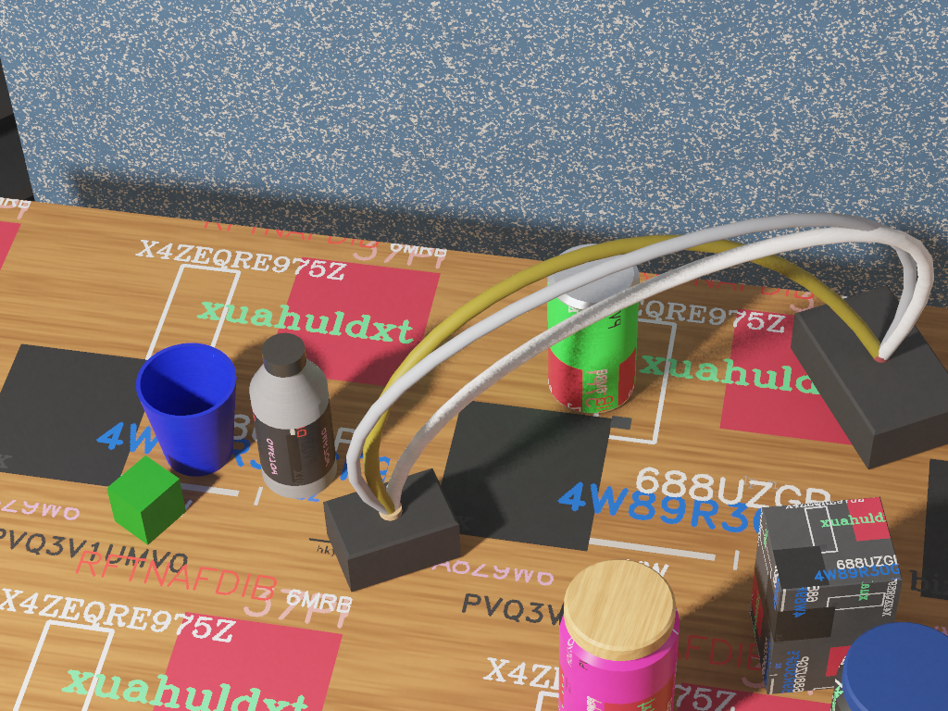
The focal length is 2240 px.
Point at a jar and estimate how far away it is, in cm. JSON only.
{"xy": [617, 640], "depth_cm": 138.4}
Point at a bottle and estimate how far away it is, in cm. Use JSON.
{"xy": [293, 419], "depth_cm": 156.8}
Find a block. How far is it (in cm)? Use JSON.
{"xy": [146, 500], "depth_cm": 158.8}
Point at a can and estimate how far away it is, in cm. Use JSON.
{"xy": [597, 349], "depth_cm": 162.1}
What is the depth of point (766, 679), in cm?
151.0
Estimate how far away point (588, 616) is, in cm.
139.6
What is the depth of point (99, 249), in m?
1.808
